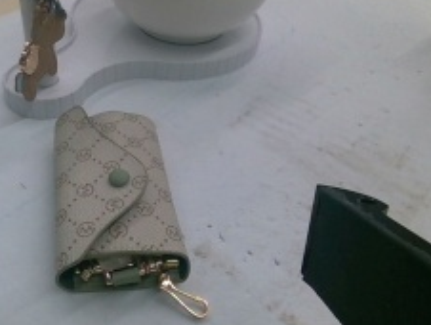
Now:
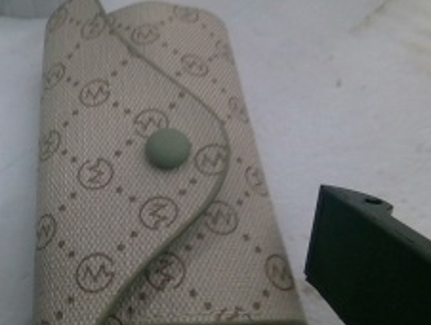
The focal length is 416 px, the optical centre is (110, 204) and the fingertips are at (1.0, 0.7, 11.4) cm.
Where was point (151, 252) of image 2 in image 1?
[111, 220]
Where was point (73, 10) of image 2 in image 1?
[71, 115]
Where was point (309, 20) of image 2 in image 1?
[206, 119]
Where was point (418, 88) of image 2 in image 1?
[264, 155]
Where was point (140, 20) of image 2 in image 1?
[106, 120]
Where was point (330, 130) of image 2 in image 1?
[214, 177]
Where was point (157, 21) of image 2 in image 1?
[115, 121]
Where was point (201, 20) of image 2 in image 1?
[138, 120]
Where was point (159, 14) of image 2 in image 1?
[116, 117]
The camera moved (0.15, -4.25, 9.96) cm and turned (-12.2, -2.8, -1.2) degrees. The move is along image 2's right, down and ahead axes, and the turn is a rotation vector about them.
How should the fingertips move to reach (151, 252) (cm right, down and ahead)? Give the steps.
Same point in image 1: (111, 220)
Lens distortion: small
With the camera's turn undone = (111, 220) rotated by (12.2, 2.8, 1.2) degrees = (132, 131)
Parallax in y = 131 − 252 = -121 px
Pixels from centre = 131 − 204 = -73 px
Depth = (focal length × move down − pixels from centre × move ahead) ÷ parallax = (416 × (-4.25) − (-73) × 9.96) ÷ (-121) = (-1768 − (-727.08)) ÷ (-121) = -1040.92 ÷ (-121) = 8.6 cm
Right of the camera = (x − centre x) × depth ÷ focal length = (151 − 110) × 8.6 ÷ 416 = 0.8 cm
Down from the camera = (y − centre y) × depth ÷ focal length = (252 − 204) × 8.6 ÷ 416 = 1.0 cm
From the fingertips = (right, down, depth) − fingertips = (0.8, 1.0, 8.6) − (1.0, 0.7, 11.4) = (-0.2, 0.3, -2.8) cm
Between the fingers? maybe
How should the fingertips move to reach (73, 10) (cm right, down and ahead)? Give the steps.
Same point in image 1: (71, 115)
Lens distortion: small
With the camera's turn undone = (71, 115) rotated by (12.2, 2.8, 1.2) degrees = (92, 16)
Parallax in x = 92 − 73 = 19 px
Pixels from centre = 92 − 110 = -18 px
Depth = (focal length × move right − pixels from centre × move ahead) ÷ parallax = (416 × 0.15 − (-18) × 9.96) ÷ 19 = (62.4 − (-179.28)) ÷ 19 = 241.68 ÷ 19 = 12.7 cm
Right of the camera = (x − centre x) × depth ÷ focal length = (73 − 110) × 12.7 ÷ 416 = -1.1 cm
Down from the camera = (y − centre y) × depth ÷ focal length = (10 − 204) × 12.7 ÷ 416 = -5.9 cm
From the fingertips = (right, down, depth) − fingertips = (-1.1, -5.9, 12.7) − (1.0, 0.7, 11.4) = (-2.1, -6.6, 1.3) cm
Between the fingers? no
